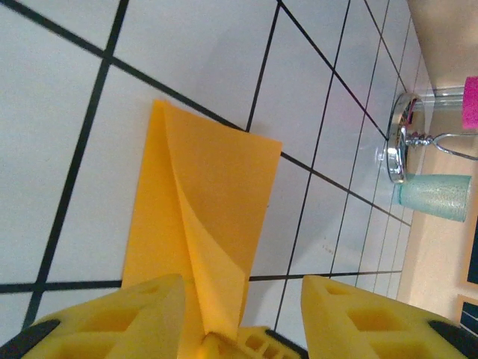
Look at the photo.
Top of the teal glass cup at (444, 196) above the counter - 0.096 m.
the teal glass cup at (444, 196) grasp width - 0.066 m.
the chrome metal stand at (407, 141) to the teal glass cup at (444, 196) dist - 0.111 m.
